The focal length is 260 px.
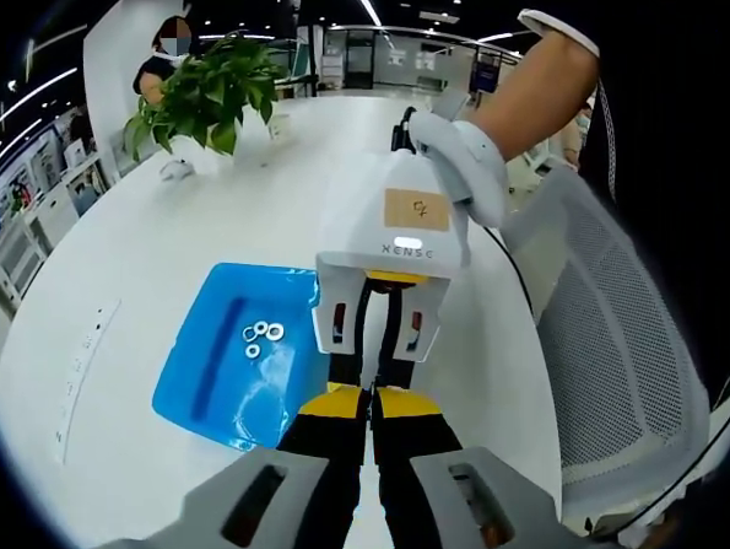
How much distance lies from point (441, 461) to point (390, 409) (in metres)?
0.034

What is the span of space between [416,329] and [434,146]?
0.112 meters

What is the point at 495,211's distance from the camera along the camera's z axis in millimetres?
102

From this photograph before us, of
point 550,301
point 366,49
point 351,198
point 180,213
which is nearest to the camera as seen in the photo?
point 351,198

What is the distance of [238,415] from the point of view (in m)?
0.186

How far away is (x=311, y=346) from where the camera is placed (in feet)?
0.793

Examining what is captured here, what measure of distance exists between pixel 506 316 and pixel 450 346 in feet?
0.288

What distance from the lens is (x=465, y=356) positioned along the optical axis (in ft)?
0.789

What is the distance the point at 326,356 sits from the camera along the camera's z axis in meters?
0.238

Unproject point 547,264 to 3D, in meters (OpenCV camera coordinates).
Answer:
(0.272, -0.014, 0.317)

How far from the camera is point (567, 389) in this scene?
0.222 metres

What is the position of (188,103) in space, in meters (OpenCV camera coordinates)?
(-0.346, -0.332, 0.334)

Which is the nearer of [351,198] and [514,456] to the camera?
[351,198]

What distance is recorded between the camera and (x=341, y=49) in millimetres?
4349

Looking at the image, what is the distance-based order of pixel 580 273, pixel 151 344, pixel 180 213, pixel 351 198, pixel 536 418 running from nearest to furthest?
pixel 351 198, pixel 536 418, pixel 151 344, pixel 580 273, pixel 180 213

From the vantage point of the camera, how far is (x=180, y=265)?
12.33 inches

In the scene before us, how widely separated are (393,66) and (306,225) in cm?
631.1

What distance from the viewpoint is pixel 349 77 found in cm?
491.1

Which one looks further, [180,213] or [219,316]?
[180,213]

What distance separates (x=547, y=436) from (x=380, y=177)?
0.276m

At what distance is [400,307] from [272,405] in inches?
5.71

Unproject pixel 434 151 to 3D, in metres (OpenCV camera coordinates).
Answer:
(0.031, -0.055, 0.103)

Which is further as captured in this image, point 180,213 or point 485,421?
point 180,213
